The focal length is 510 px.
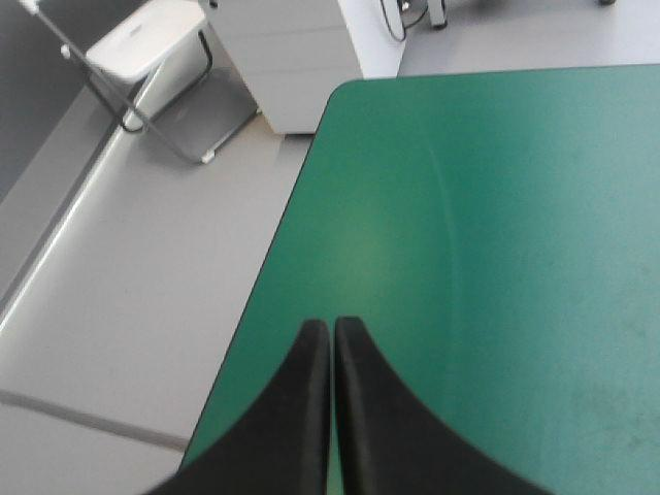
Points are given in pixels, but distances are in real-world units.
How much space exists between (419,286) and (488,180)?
0.363ft

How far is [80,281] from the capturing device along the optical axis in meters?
0.900

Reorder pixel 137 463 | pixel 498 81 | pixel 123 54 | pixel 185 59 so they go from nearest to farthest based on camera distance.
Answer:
pixel 498 81 < pixel 137 463 < pixel 123 54 < pixel 185 59

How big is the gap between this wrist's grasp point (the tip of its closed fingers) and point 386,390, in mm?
37

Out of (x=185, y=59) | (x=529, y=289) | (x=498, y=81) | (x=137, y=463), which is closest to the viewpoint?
(x=529, y=289)

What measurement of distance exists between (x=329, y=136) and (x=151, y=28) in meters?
0.569

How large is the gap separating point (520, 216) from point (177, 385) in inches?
21.38

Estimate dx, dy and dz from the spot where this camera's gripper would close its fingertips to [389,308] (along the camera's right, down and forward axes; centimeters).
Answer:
(4.4, 3.1, 24.9)

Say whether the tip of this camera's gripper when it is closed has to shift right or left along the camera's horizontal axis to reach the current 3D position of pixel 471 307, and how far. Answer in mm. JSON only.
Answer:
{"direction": "right", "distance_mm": 100}

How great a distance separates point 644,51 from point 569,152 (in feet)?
1.916

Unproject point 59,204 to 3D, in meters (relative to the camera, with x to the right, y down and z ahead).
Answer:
(-0.537, -0.035, 1.037)

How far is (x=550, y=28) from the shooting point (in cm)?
94.1

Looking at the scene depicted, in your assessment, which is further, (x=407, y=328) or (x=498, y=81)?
(x=498, y=81)

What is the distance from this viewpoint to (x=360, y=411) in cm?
7.8

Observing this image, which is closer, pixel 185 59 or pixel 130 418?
pixel 130 418

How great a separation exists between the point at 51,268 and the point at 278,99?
0.518 meters

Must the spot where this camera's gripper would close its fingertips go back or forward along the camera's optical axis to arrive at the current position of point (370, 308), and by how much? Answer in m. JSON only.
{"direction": "forward", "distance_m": 0.252}

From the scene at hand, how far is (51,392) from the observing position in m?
0.775

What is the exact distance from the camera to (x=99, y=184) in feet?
3.464

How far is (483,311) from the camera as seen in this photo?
35.3 centimetres

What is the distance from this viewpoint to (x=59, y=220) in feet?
3.350

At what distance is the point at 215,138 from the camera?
103.3cm

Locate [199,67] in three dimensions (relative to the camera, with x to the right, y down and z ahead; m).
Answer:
(-0.297, -0.363, 1.203)

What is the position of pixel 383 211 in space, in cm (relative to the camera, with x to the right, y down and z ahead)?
(4.7, -0.9, 42.0)

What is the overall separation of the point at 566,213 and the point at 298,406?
35.6 centimetres

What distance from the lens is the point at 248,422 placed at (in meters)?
0.076

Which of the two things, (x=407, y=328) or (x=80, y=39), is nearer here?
(x=407, y=328)
